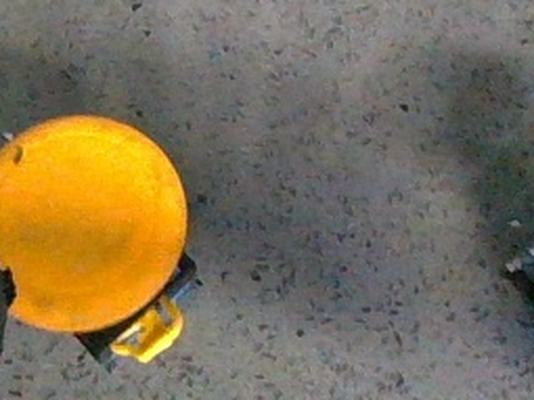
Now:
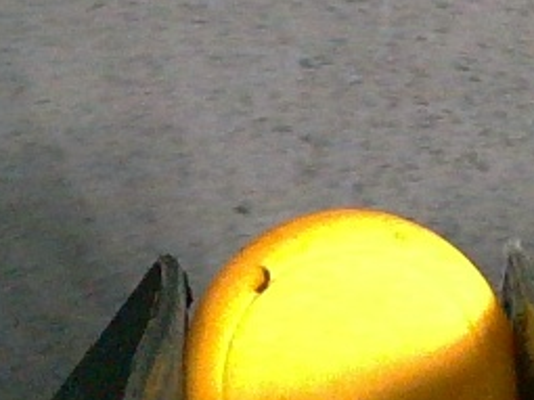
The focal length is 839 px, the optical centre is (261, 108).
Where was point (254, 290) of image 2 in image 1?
moved
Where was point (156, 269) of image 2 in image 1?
on the gripper
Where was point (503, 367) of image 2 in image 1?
on the gripper
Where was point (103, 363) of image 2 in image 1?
on the gripper
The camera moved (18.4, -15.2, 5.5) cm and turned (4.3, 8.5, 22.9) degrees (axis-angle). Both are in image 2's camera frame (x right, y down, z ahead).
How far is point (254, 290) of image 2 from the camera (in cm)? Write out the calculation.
Match in image 1: it moved, so can't triangulate
Depth ~ 8.8 cm
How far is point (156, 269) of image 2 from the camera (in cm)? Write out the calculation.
Match in image 1: it moves with the camera, so can't triangulate
Depth ~ 9.3 cm
